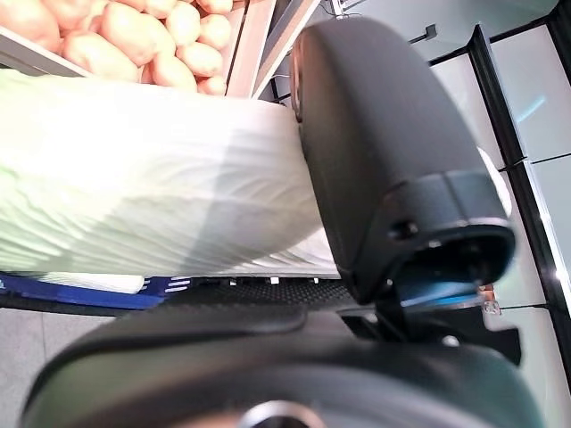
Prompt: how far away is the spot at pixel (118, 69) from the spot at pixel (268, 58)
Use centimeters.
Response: It comes to 32.7 cm.

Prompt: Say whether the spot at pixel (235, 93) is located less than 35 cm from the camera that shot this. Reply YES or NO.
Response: NO

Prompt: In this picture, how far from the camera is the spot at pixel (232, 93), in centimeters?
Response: Estimated at 51.3 cm.

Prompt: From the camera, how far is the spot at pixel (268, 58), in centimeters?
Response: I'd say 56.9 cm.

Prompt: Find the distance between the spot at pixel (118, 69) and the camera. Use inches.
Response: The spot at pixel (118, 69) sits about 13.1 in away.

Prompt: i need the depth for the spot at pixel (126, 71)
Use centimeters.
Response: It's about 35.0 cm away.

